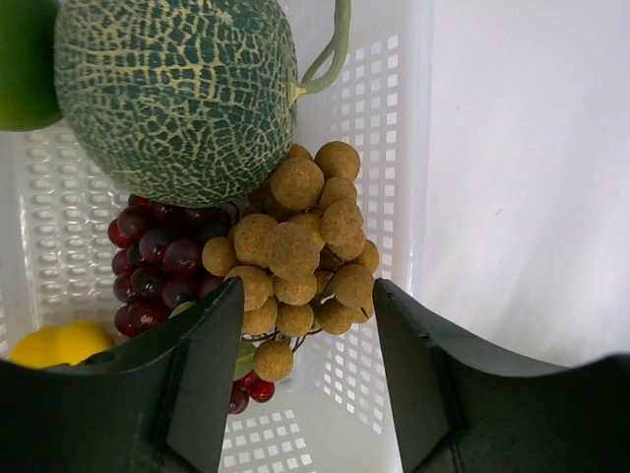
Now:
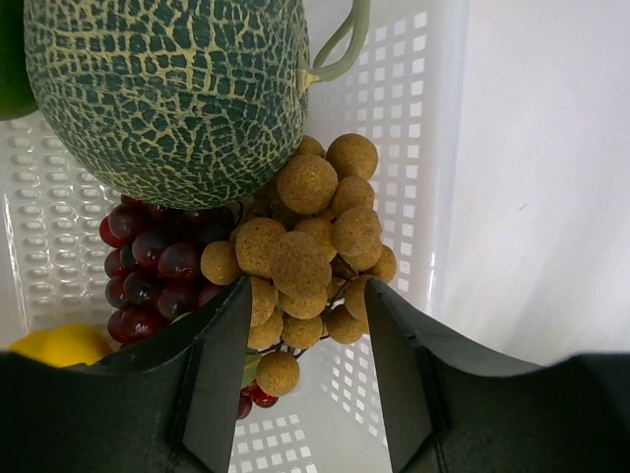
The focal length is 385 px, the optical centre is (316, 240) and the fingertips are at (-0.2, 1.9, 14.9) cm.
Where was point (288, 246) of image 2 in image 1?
[281, 233]
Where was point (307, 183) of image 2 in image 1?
[297, 181]
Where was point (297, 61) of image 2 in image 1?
[287, 76]
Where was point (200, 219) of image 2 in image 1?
[200, 219]
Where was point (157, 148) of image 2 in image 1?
[169, 147]
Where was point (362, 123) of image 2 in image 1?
[346, 133]
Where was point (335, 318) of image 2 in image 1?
[325, 310]
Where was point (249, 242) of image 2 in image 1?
[246, 234]
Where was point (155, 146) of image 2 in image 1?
[166, 145]
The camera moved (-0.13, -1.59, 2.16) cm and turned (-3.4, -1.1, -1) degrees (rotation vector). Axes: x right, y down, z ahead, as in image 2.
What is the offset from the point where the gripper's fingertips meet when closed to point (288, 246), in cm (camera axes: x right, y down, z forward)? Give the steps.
Match in image 1: (281, 233)
Lens distortion: small
Without the rotation = (281, 233) rotated by (3.4, 1.1, 1) degrees = (289, 210)
Shift in y = 210 - 246 = -36 px
Pixels from centre = 210 - 240 = -30 px
Depth = (focal length * move down - pixels from centre * move ahead) / shift = (385 * (-1.59) - (-30) * 2.16) / (-36) = (-612.15 - (-64.8)) / (-36) = -547.35 / (-36) = 15.2 cm
Right of the camera = (x - centre x) * depth / focal length = (288 - 316) * 15.2 / 385 = -1.1 cm
Down from the camera = (y - centre y) * depth / focal length = (246 - 240) * 15.2 / 385 = 0.2 cm
Offset = (right, down, depth) - fingertips = (-1.1, 0.2, 15.2) - (-0.2, 1.9, 14.9) = (-0.9, -1.7, 0.3) cm
Between the fingers? maybe
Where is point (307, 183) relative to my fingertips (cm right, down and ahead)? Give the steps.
Match in image 1: (297, 181)
Lens distortion: small
Without the rotation = (297, 181) rotated by (3.4, 1.1, 1) degrees = (305, 157)
Shift in y = 157 - 183 = -26 px
Pixels from centre = 157 - 240 = -83 px
Depth = (focal length * move down - pixels from centre * move ahead) / shift = (385 * (-1.59) - (-83) * 2.16) / (-26) = (-612.15 - (-179.28)) / (-26) = -432.87 / (-26) = 16.6 cm
Right of the camera = (x - centre x) * depth / focal length = (307 - 316) * 16.6 / 385 = -0.4 cm
Down from the camera = (y - centre y) * depth / focal length = (183 - 240) * 16.6 / 385 = -2.5 cm
Offset = (right, down, depth) - fingertips = (-0.4, -2.5, 16.6) - (-0.2, 1.9, 14.9) = (-0.2, -4.4, 1.7) cm
Between the fingers? no
